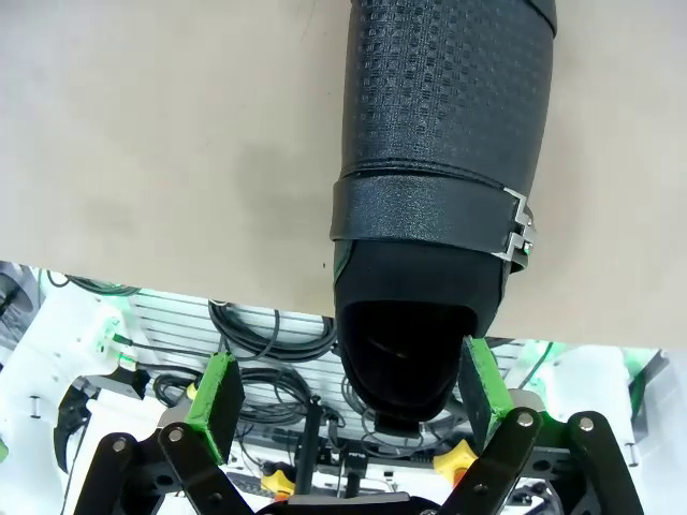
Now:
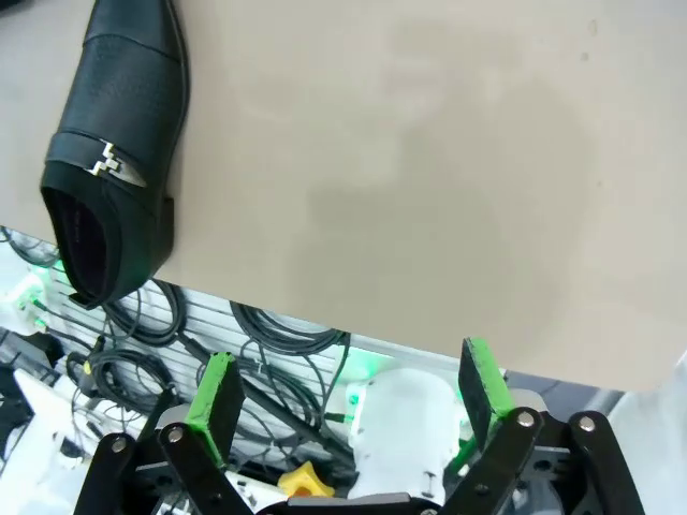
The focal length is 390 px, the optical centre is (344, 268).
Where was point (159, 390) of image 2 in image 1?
[292, 400]
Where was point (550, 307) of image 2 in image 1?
out of view
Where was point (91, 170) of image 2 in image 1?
[502, 252]
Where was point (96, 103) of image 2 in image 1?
[479, 111]
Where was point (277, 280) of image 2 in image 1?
[584, 312]
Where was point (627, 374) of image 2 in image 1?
out of view
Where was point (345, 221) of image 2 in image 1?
[674, 251]
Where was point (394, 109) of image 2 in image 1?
out of view
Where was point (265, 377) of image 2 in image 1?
hidden
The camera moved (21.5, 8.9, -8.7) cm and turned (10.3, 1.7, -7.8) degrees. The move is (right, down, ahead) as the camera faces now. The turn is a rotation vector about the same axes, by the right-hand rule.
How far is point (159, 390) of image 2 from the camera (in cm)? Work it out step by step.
Match in image 1: (292, 400)
Lens distortion: too large to triangulate
Depth ~ 70.4 cm
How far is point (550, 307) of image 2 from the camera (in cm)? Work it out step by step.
Match in image 1: out of view, so can't triangulate
Depth ~ 28.3 cm
